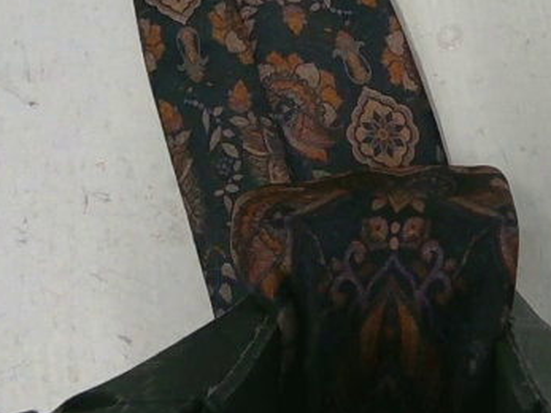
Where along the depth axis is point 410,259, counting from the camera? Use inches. 4.2
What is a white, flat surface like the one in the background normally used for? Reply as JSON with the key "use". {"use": "setting things down on"}
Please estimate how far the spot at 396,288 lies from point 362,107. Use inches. 2.4
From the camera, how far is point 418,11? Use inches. 6.4
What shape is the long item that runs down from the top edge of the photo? It is a long, flat strip with fairly straight sides.
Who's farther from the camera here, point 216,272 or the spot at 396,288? point 216,272
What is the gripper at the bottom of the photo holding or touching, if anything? Dark patterned cloth
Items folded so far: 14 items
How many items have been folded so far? So far, 14 items have been folded.
